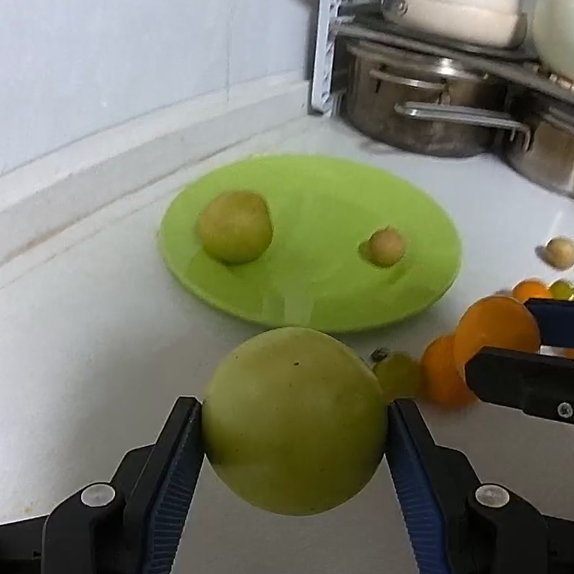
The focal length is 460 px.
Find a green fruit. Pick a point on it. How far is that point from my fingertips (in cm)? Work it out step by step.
Where the fingertips would meet: pixel (293, 409), depth ≈ 13.1 cm
Green fruit: pixel (293, 405), depth ≈ 9.9 cm
Forward = object depth − fingertip depth = 9.9 − 13.1 = -3.2 cm
Right of the fingertips ≈ 0.0 cm
Down from the fingertips ≈ -0.9 cm
Total distance = √(forward² + right² + down²) = √((-3.2)² + 0.0² + (-0.9)²) = 3.3 cm
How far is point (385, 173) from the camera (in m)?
0.407
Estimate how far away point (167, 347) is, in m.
0.269
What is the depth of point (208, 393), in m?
0.113
